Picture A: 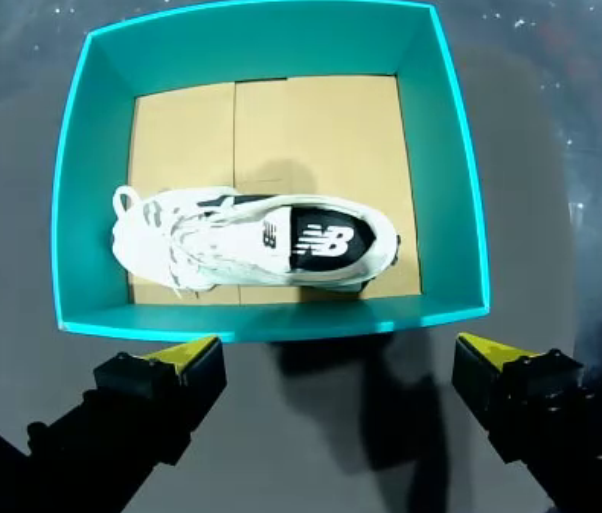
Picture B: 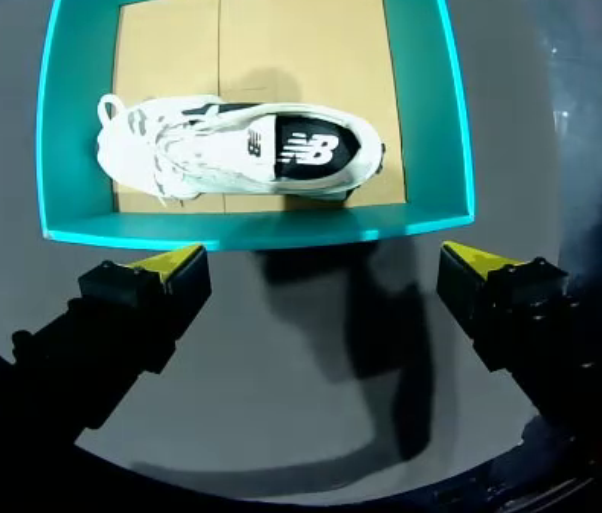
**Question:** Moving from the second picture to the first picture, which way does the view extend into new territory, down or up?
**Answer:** up

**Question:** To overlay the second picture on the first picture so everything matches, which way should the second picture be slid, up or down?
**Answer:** down

